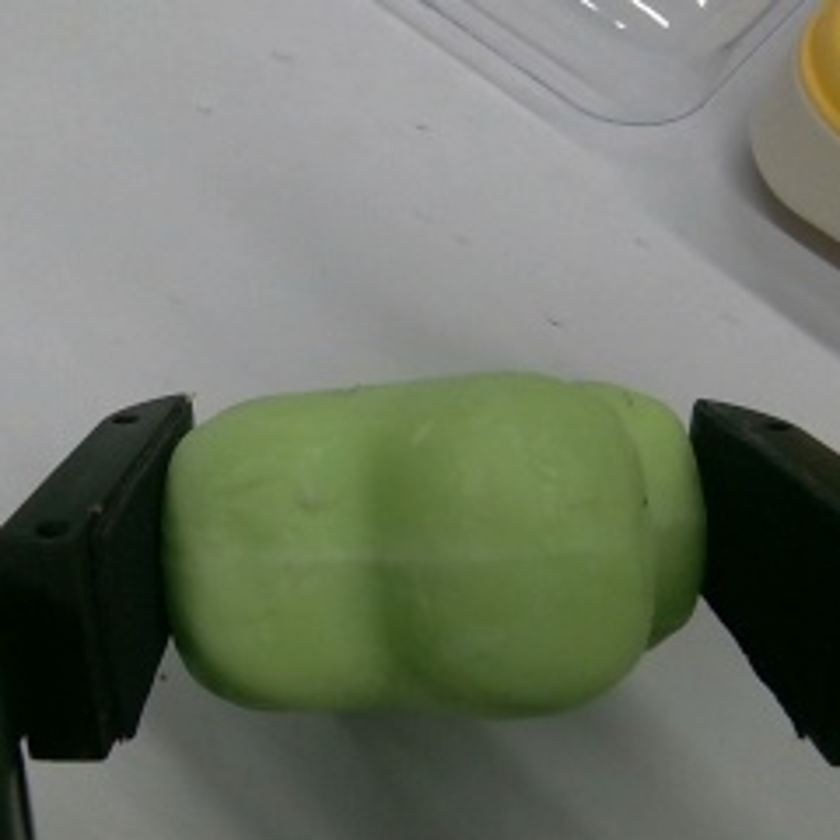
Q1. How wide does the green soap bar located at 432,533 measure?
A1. 32 millimetres

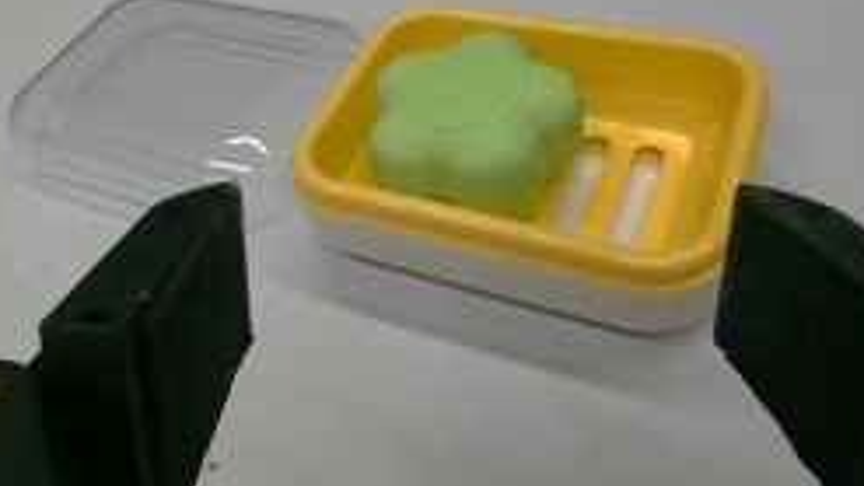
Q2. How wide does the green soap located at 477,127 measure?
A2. 62 millimetres

